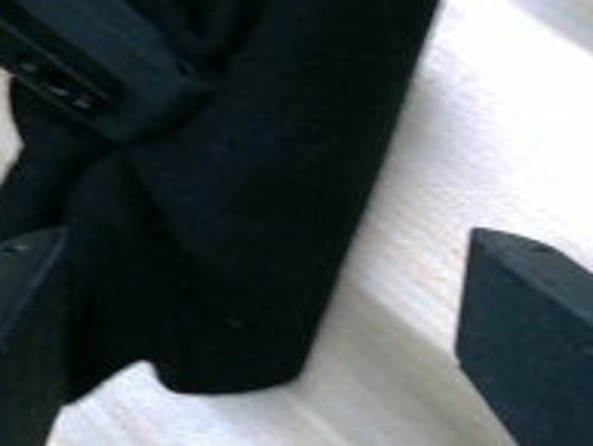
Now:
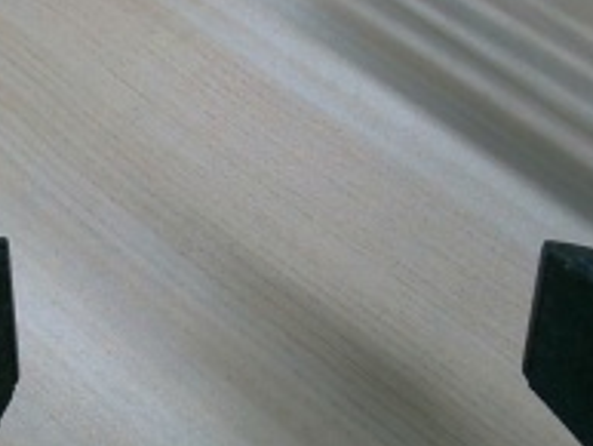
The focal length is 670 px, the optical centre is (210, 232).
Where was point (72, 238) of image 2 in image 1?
hidden
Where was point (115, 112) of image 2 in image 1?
hidden
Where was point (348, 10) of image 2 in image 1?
out of view
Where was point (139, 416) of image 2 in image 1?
out of view
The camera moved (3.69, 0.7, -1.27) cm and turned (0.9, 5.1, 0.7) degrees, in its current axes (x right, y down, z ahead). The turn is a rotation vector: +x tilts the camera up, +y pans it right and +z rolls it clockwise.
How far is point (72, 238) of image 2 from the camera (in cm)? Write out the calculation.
Match in image 1: hidden, so can't triangulate
Estimated depth ≈ 15.9 cm
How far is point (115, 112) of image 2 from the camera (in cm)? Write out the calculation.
Match in image 1: hidden, so can't triangulate
Estimated depth ≈ 16.2 cm
